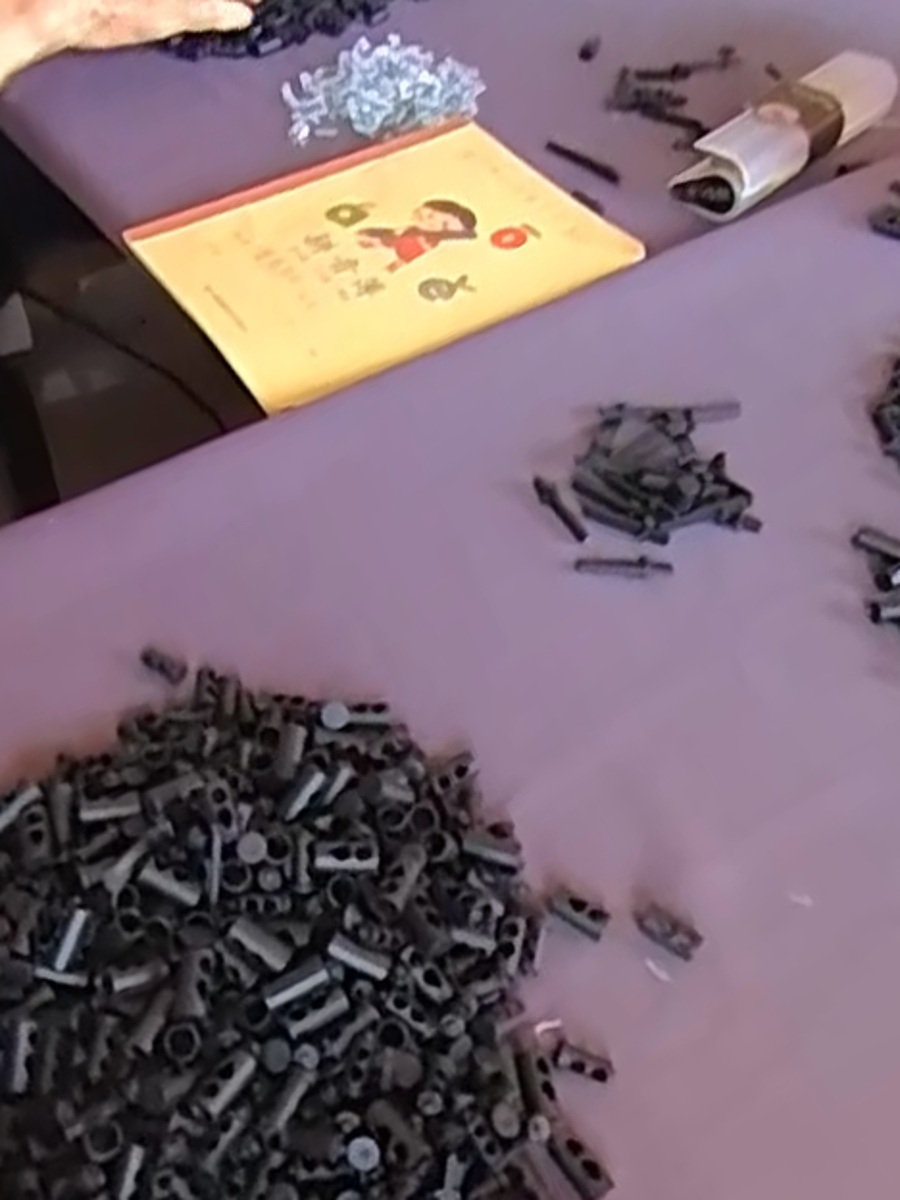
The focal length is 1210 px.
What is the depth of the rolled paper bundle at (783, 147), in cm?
66.4
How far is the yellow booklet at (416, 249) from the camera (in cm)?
59.1
